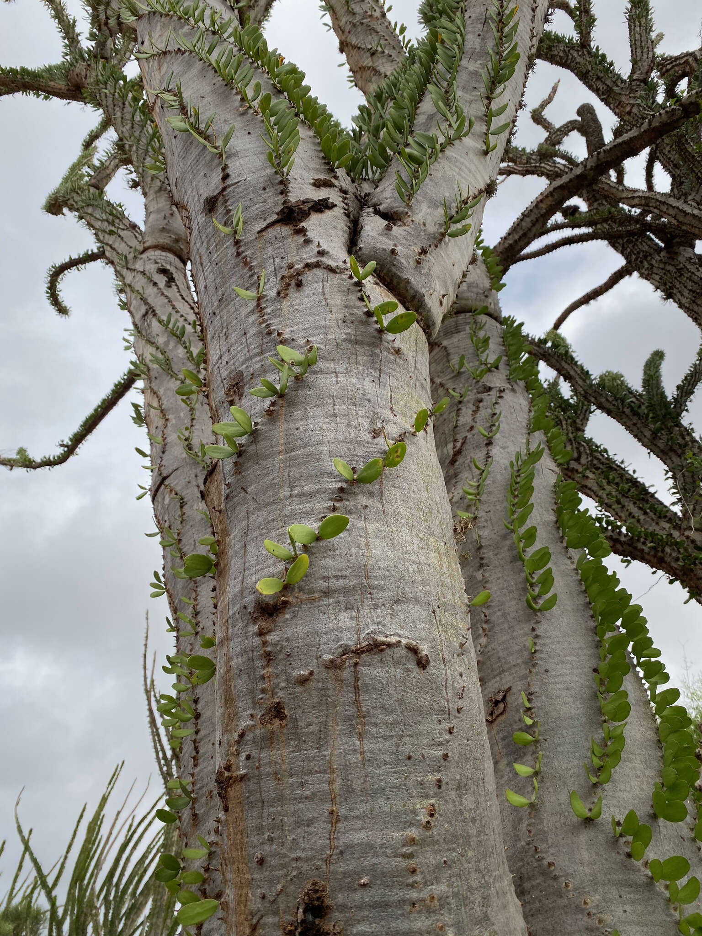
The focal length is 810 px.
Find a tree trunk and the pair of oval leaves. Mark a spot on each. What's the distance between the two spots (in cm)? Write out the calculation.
Tree trunk: pixel (362, 605), depth ~ 64.3 cm
Pair of oval leaves: pixel (301, 559), depth ~ 63.1 cm
Gap in the image plane ~ 6.0 cm
Depth gap = 64.3 - 63.1 = 1.2 cm
Straight-line distance = sqrt(gap in the image plane**2 + depth gap**2) = sqrt(6.0**2 + 1.2**2) = 6.1 cm
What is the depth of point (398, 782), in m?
0.591
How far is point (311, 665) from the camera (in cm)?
62.6
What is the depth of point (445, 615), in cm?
67.5
